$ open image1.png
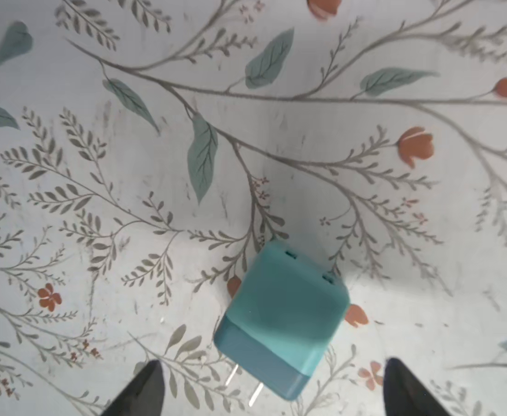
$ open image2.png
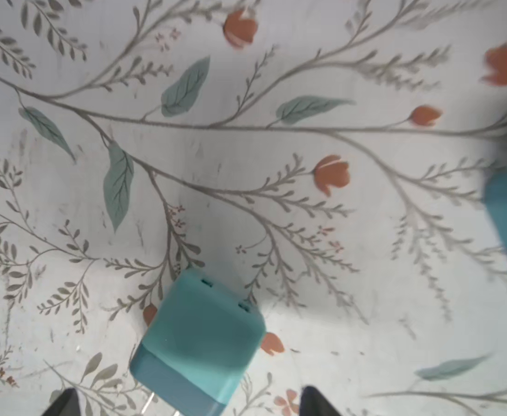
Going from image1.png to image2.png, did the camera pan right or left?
right
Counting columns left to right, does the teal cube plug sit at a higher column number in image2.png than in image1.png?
no
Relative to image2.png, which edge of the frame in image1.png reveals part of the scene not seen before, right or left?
left
